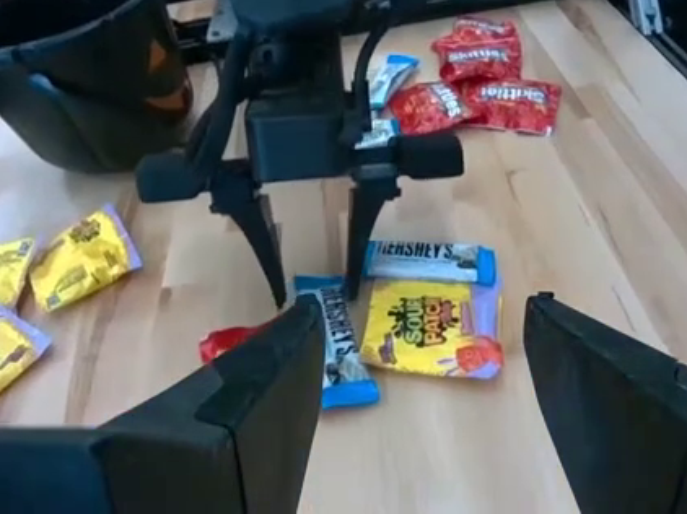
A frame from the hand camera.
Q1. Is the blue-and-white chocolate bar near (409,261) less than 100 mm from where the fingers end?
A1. No.

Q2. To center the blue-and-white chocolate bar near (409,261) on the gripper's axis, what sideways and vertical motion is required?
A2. 9 mm to the right / 85 mm down.

